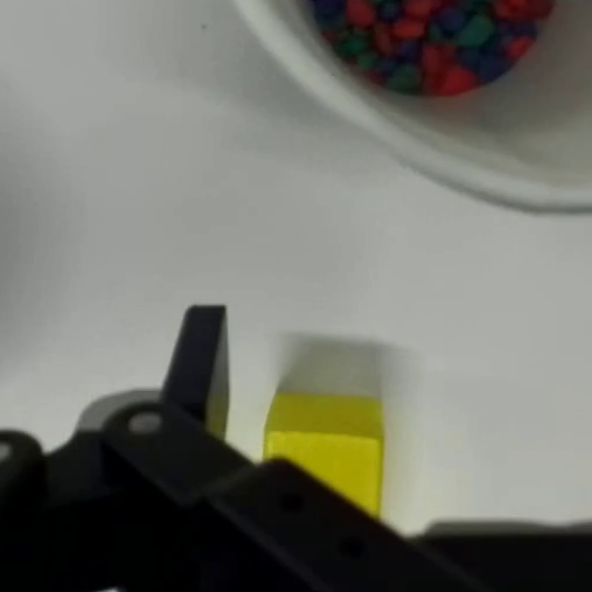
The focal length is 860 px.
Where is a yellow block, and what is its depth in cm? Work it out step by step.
Location: (322, 430)
Edges: (264, 450), (382, 456)
Apparent span = √((382 − 264)² + (456 − 450)²) = 118 px
True span ≈ 2.8 cm
Depth = focal length × true span ÷ apparent span = 860 × 2.8 ÷ 118 = 20.4 cm
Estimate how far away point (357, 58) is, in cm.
20.6
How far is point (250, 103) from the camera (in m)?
0.220
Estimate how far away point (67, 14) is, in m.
0.220
